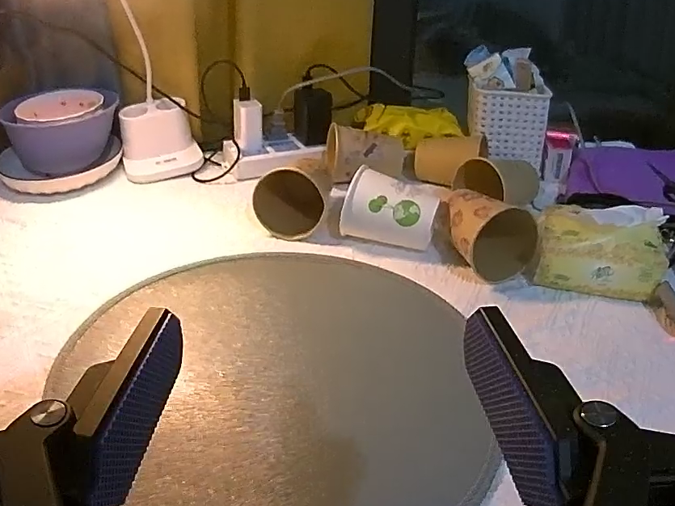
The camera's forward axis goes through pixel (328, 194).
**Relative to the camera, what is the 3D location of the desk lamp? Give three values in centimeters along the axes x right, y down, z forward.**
(-20.8, -4.1, 61.7)

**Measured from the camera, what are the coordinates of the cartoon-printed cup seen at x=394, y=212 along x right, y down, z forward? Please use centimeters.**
(6.4, 2.7, 44.1)

